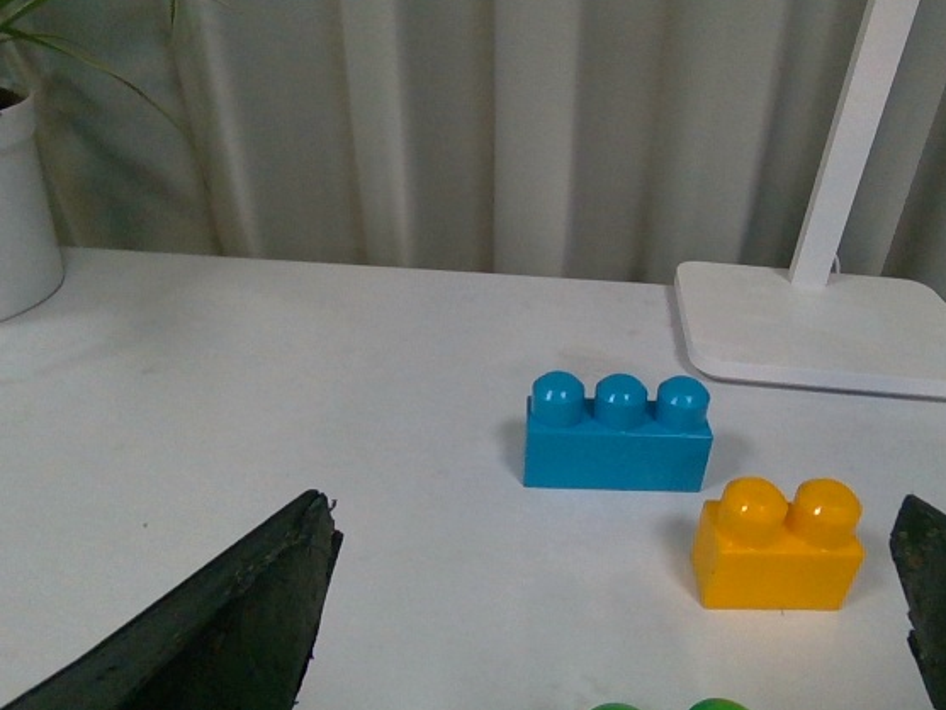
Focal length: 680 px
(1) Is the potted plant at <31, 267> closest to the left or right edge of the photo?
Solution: Left.
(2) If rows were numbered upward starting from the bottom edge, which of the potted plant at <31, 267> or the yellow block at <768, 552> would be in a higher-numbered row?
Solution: The potted plant.
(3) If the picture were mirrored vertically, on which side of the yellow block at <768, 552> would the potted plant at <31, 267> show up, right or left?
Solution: Left.
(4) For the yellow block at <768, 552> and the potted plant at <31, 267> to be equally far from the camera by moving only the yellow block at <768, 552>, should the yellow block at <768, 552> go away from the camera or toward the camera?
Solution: Away from the camera.
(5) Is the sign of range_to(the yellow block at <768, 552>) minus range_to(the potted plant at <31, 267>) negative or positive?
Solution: Negative.
